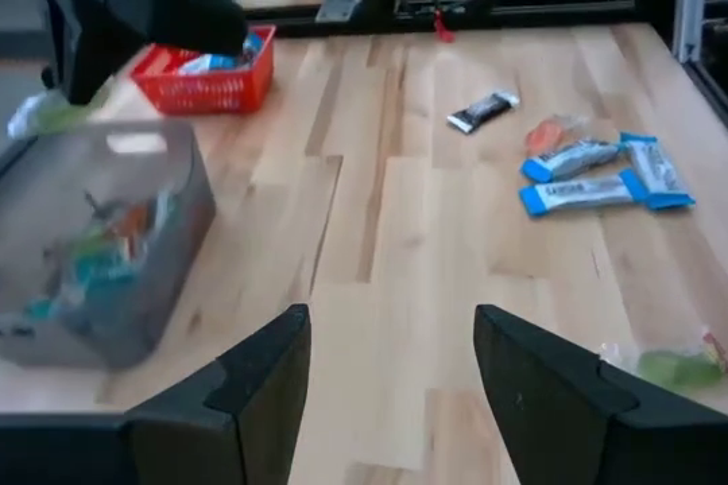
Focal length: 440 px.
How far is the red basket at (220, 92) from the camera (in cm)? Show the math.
Actual size ≈ 15.3 cm
Edges: (142, 90), (273, 65)
Apparent size = √((273 − 142)² + (90 − 65)²) = 133 px
Depth = focal length × actual size / apparent size = 440 × 15.3 / 133 = 50.6 cm
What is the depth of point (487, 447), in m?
0.25
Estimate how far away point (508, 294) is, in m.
0.31
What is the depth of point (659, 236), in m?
0.33
